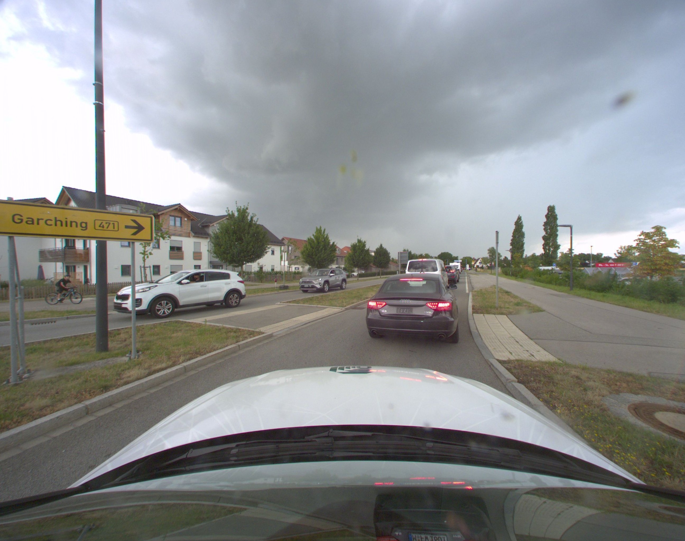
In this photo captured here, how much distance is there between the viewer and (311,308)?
10.1 metres

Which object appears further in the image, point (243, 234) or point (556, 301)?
point (243, 234)

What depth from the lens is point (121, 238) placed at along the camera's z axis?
161 inches

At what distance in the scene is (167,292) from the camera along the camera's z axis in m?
8.66

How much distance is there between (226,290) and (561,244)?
263 feet

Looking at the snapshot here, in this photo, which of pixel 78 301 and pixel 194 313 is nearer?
pixel 194 313

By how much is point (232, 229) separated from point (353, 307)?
1384 cm

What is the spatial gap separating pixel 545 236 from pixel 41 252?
94575 millimetres

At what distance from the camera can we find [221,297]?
10401 mm

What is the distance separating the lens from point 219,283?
10.4 metres

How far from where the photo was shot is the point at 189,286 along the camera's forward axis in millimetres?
9324

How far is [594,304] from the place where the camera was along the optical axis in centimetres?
994

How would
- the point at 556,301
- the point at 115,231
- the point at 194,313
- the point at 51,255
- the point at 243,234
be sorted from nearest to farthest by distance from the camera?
1. the point at 115,231
2. the point at 194,313
3. the point at 556,301
4. the point at 243,234
5. the point at 51,255

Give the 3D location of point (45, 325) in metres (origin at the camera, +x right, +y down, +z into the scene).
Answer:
(-9.10, 1.68, 7.73)

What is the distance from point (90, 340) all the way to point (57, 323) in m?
4.54

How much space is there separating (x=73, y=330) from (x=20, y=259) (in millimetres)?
34961

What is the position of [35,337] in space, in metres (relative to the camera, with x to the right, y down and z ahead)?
(-7.60, 1.64, 6.23)

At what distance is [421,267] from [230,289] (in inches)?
350

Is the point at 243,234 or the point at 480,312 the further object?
the point at 243,234

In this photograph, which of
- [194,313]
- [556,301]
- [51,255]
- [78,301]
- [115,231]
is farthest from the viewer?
[51,255]

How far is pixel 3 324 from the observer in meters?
7.71

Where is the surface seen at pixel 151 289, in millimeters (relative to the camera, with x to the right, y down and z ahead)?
(-6372, 659, 8332)

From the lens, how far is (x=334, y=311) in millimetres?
9406
